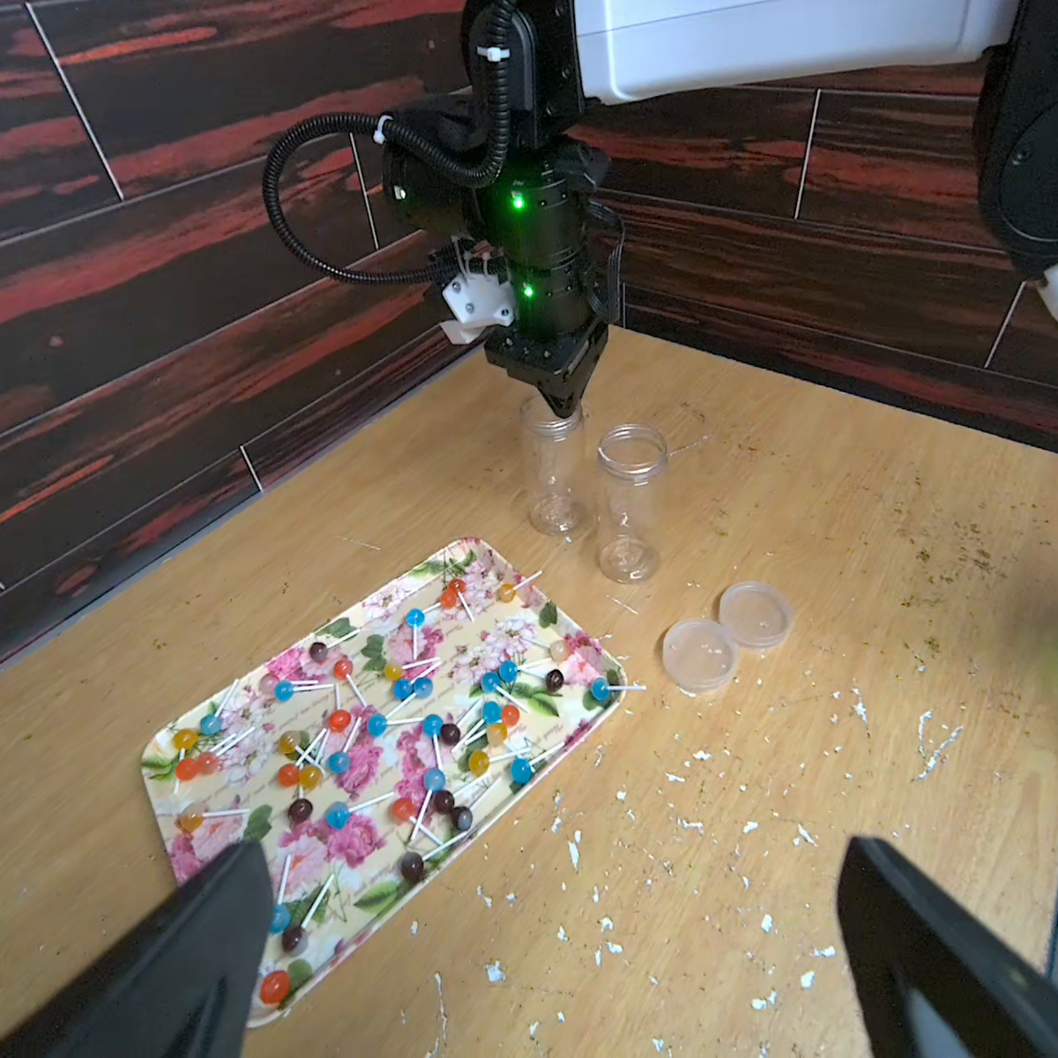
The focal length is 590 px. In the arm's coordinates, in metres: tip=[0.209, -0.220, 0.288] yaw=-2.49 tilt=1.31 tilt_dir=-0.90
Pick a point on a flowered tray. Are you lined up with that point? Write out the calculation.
Flowered tray: pixel (207, 777)
Going straight down, the gripper lands: below the picture
Offset right in the picture ≈ -0.251 m
Offset up in the picture ≈ 0.165 m
Picture right, in the arm's axes = (cos(yaw), sin(yaw)) = (cos(-2.49), sin(-2.49)) = (-0.795, -0.606)
Picture up, in the arm's axes = (-sin(yaw), cos(yaw)) = (0.606, -0.795)
Move = offset right × picture right + offset up × picture up = -0.251 × (-0.795, -0.606) + 0.165 × (0.606, -0.795) = (0.300, 0.021) m
New position = tip + move = (0.209, -0.220) + (0.300, 0.021) = (0.509, -0.199) m
Distance to move = √(0.300² + 0.021²) = 0.301 m
Lined up (within 0.02 m)? 0.301 ≥ 0.02, so no
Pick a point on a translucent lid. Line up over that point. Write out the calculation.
Translucent lid: pixel (701, 655)
Going straight down, the gripper lands: below the picture
Offset right in the picture ≈ 0.102 m
Offset up in the picture ≈ 0.242 m
Picture right, in the arm's axes = (cos(yaw), sin(yaw)) = (cos(-2.49), sin(-2.49)) = (-0.795, -0.606)
Picture up, in the arm's axes = (-sin(yaw), cos(yaw)) = (0.606, -0.795)
Move = offset right × picture right + offset up × picture up = 0.102 × (-0.795, -0.606) + 0.242 × (0.606, -0.795) = (0.066, -0.254) m
New position = tip + move = (0.209, -0.220) + (0.066, -0.254) = (0.275, -0.474) m
Distance to move = √(0.066² + (-0.254)²) = 0.262 m
Already lined up (within 0.02 m)? 0.262 ≥ 0.02, so no
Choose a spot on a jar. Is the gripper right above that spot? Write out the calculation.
Jar: pixel (630, 450)
Going straight down, the gripper lands: below the picture
Offset right in the picture ≈ 0.058 m
Offset up in the picture ≈ 0.348 m
Picture right, in the arm's axes = (cos(yaw), sin(yaw)) = (cos(-2.49), sin(-2.49)) = (-0.795, -0.606)
Picture up, in the arm's axes = (-sin(yaw), cos(yaw)) = (0.606, -0.795)
Move = offset right × picture right + offset up × picture up = 0.058 × (-0.795, -0.606) + 0.348 × (0.606, -0.795) = (0.165, -0.312) m
New position = tip + move = (0.209, -0.220) + (0.165, -0.312) = (0.374, -0.532) m
Distance to move = √(0.165² + (-0.312)²) = 0.353 m
Lined up (within 0.02 m)? 0.353 ≥ 0.02, so no
